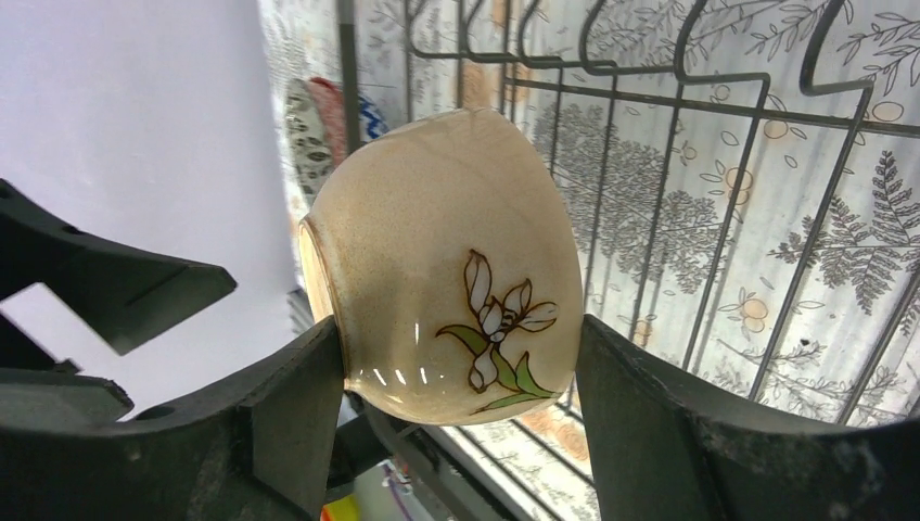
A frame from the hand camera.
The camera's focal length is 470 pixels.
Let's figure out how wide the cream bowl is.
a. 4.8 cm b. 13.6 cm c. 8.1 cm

c. 8.1 cm

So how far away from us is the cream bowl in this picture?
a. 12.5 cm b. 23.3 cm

a. 12.5 cm

